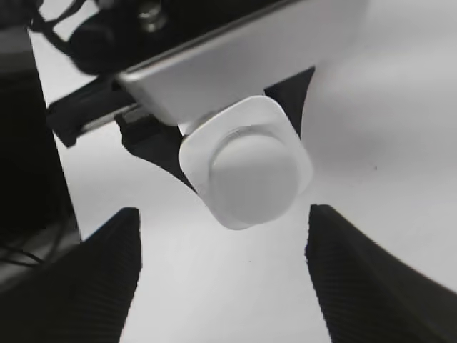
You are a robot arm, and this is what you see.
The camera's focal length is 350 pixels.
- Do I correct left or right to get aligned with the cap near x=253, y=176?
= right
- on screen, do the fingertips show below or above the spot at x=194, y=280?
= above
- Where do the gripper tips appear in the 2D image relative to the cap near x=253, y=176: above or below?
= below
